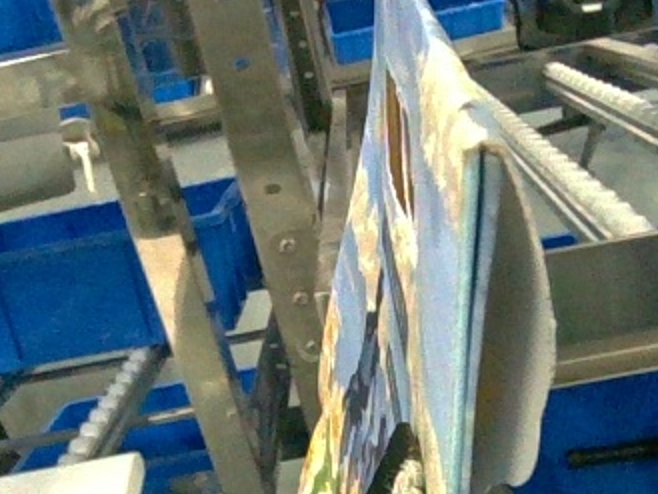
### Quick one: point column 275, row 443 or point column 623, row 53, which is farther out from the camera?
point column 623, row 53

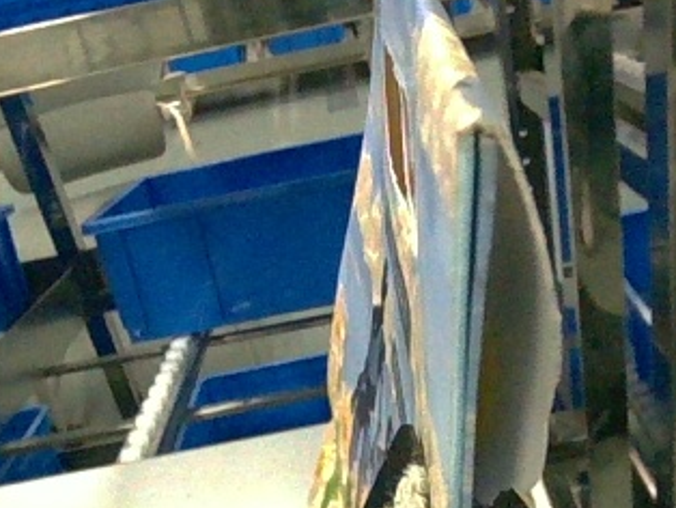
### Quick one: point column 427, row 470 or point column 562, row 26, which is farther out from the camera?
point column 562, row 26

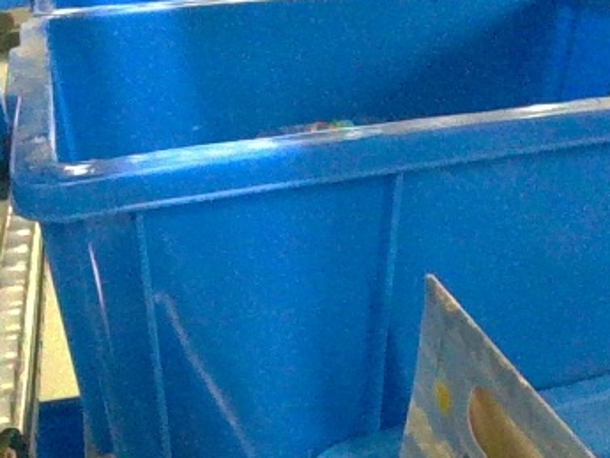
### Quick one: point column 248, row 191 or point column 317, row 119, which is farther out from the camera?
point column 317, row 119

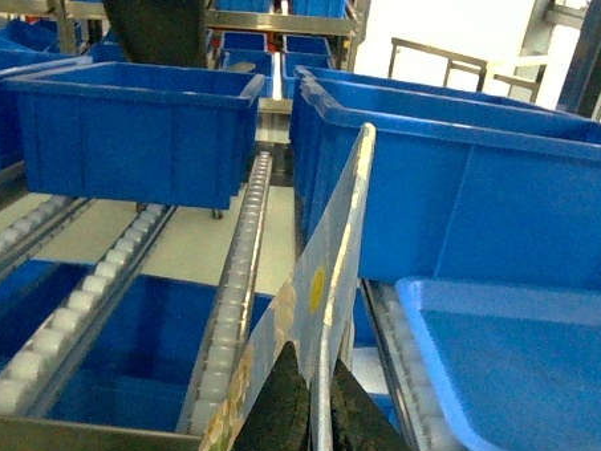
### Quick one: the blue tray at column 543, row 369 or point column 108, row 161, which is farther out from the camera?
point column 108, row 161

